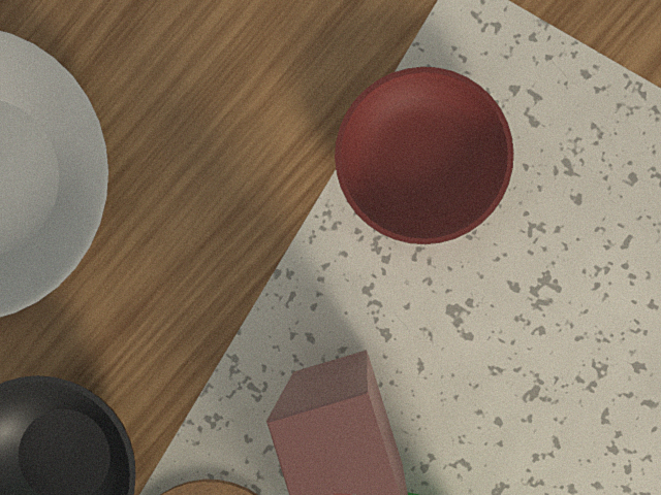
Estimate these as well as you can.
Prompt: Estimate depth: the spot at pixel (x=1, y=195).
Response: I'd say 359 millimeters.

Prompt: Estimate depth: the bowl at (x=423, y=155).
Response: I'd say 347 millimeters.

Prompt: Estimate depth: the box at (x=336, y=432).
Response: I'd say 255 millimeters.

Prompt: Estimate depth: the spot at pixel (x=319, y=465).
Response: I'd say 255 millimeters.

